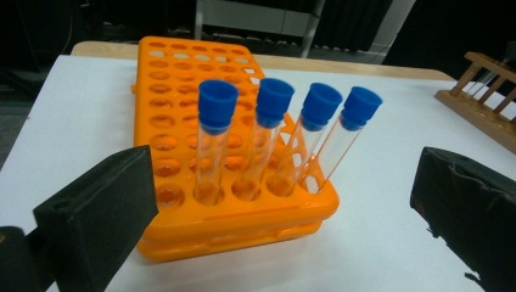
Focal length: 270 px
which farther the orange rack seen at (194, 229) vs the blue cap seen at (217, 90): the orange rack
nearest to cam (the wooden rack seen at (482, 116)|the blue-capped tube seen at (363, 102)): the blue-capped tube
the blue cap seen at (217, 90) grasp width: 1.5 centimetres
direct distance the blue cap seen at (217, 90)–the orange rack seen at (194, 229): 7.5 centimetres
